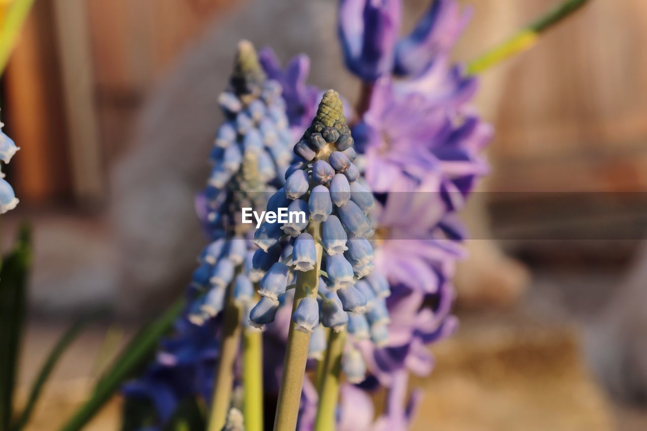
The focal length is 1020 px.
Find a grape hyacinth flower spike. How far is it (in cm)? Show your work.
Position in the image: (320, 255)
Opposite edges: (294, 426), (333, 92)
Size in the image = sqrt((333 - 294)^2 + (426 - 92)^2) = 336 px
Physical size: about 5.3 cm
Depth = focal length * physical size / size in the image = 1020 * 5.3 / 336 = 16.1 cm
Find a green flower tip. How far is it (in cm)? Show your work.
Position in the image: (247, 69)
Opposite edges: (246, 40), (247, 94)
Size in the image = sqrt((247 - 246)^2 + (94 - 40)^2) = 54 px
Physical size: about 1.1 cm
Depth = focal length * physical size / size in the image = 1020 * 1.1 / 54 = 20.8 cm
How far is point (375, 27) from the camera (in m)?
0.217
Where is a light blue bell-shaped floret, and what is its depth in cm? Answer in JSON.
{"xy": [274, 281], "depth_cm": 16.3}
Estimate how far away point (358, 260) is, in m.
0.165
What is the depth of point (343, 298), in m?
0.166
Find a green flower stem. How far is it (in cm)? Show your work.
Position in the image: (226, 364)
Opposite edges: (217, 430), (232, 283)
Size in the image = sqrt((232 - 217)^2 + (430 - 283)^2) = 148 px
Physical size: about 2.7 cm
Depth = focal length * physical size / size in the image = 1020 * 2.7 / 148 = 18.6 cm
